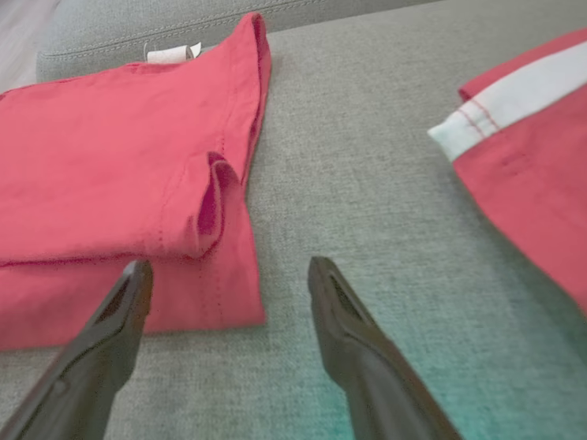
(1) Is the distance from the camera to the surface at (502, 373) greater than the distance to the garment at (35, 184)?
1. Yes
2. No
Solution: 2. No
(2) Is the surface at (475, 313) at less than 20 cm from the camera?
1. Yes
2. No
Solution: 1. Yes
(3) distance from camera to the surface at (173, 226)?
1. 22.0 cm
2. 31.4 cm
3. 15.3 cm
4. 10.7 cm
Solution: 4. 10.7 cm
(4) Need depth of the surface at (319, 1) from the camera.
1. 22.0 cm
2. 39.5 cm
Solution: 2. 39.5 cm
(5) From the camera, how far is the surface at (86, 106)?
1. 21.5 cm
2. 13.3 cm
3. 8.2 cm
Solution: 1. 21.5 cm
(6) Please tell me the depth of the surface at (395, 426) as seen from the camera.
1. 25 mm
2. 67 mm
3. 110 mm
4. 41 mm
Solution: 2. 67 mm
